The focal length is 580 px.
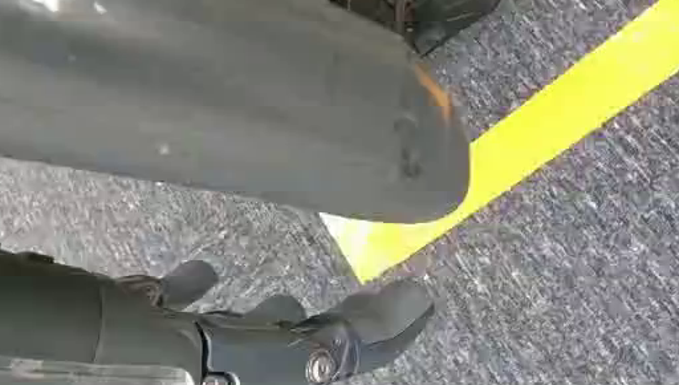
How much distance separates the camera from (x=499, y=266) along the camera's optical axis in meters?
0.59

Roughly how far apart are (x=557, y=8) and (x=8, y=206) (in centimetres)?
90.4

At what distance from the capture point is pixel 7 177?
3.122 ft

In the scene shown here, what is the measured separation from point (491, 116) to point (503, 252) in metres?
0.14

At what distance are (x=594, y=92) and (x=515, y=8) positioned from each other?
0.11 m

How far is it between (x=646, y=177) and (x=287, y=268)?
391 millimetres

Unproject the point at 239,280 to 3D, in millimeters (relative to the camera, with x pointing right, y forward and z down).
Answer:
(-130, 739, 113)

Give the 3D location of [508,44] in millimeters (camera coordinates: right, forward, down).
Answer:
(165, 577, -147)

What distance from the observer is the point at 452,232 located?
60.9 centimetres

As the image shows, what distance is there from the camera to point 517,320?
58.5cm

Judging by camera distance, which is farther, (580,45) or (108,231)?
(108,231)

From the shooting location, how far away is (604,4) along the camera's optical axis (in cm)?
53.7

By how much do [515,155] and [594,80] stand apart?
9.8 centimetres

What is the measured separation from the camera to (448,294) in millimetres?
613

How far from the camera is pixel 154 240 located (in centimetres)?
80.2

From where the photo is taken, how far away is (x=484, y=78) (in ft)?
1.93

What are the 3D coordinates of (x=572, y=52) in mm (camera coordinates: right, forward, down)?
(215, 551, -131)

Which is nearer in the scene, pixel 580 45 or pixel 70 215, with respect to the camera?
pixel 580 45

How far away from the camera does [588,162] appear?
21.65 inches

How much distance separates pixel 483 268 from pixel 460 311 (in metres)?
0.05

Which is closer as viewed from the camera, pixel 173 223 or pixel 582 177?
pixel 582 177
